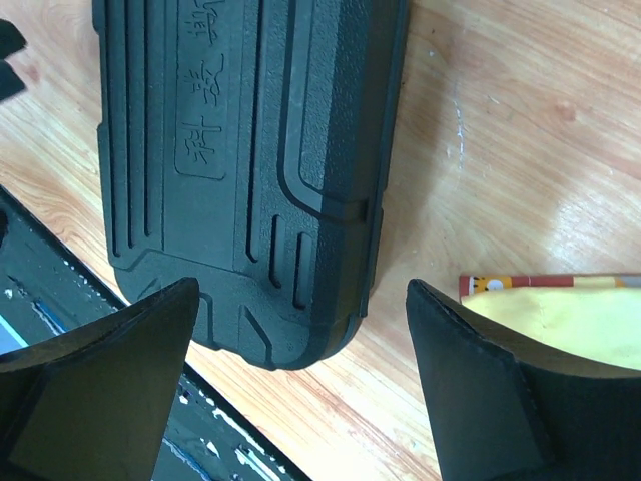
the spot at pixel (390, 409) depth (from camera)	226 millimetres
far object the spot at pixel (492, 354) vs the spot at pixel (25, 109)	the spot at pixel (25, 109)
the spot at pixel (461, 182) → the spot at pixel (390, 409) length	135 millimetres
